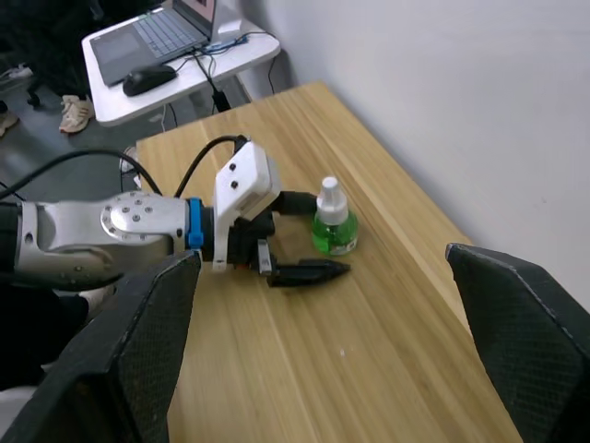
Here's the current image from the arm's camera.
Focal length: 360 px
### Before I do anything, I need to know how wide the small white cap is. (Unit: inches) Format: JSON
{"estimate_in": 1.0}

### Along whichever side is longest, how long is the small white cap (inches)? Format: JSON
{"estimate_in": 1.7}

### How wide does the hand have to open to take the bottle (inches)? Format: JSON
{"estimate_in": 1.5}

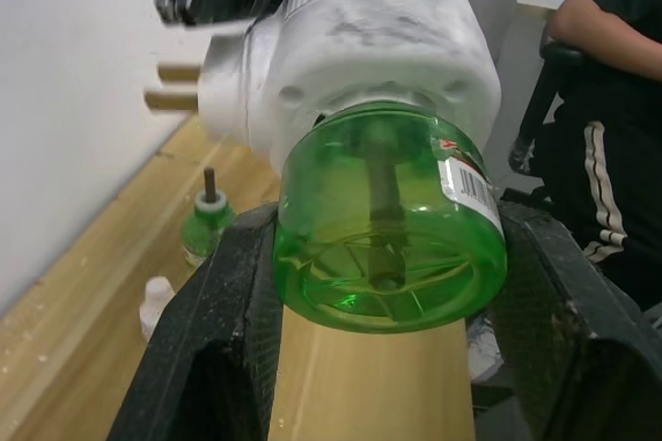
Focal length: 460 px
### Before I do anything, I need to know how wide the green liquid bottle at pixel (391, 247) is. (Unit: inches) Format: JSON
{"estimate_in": 1.5}

